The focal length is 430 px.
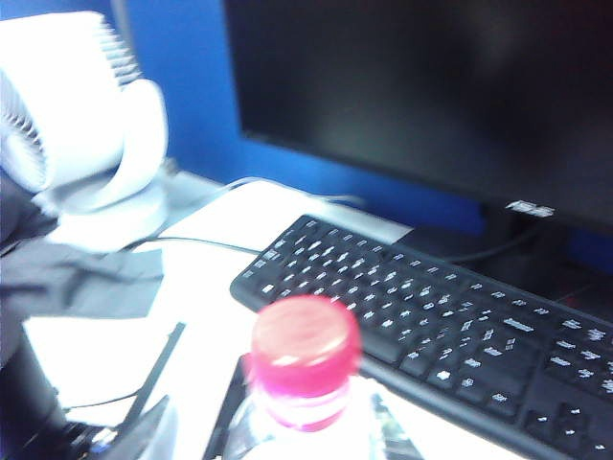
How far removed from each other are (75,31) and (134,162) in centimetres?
16.1

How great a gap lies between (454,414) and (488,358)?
0.056 m

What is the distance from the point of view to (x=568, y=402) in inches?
13.26

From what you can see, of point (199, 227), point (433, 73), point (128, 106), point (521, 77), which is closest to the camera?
point (521, 77)

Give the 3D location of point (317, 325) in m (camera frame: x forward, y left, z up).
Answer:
(0.128, -0.002, -0.029)

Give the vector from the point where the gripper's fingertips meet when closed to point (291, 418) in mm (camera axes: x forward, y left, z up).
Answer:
(23, -3, -14)

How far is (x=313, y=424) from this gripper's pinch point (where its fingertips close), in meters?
0.029

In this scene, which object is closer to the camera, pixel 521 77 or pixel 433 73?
pixel 521 77

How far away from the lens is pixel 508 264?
42.7 cm

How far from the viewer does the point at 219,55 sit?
637 millimetres

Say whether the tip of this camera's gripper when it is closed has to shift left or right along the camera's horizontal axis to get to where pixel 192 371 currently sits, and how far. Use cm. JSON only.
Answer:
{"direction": "left", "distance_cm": 9.7}

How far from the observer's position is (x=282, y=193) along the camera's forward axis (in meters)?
0.661

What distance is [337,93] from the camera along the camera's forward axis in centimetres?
40.0

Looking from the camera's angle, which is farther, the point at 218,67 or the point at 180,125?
the point at 180,125

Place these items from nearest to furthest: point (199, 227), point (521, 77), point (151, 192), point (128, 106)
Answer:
point (521, 77)
point (128, 106)
point (199, 227)
point (151, 192)

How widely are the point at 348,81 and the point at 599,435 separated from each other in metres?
0.340

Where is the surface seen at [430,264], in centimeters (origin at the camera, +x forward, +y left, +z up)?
(45.7, -12.4, -3.7)

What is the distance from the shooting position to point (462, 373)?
1.180 feet

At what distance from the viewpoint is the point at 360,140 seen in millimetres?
414

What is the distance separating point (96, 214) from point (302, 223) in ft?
0.956

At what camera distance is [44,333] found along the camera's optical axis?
0.425 meters

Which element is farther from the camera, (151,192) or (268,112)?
(151,192)

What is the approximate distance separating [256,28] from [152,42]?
1.222 feet

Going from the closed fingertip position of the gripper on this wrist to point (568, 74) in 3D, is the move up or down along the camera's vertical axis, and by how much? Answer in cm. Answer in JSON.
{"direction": "up", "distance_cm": 14.1}

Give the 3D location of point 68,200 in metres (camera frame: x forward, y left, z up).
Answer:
(0.602, 0.335, 0.038)

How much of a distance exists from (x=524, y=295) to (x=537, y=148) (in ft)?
0.509

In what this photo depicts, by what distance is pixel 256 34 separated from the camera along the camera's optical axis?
0.415 metres
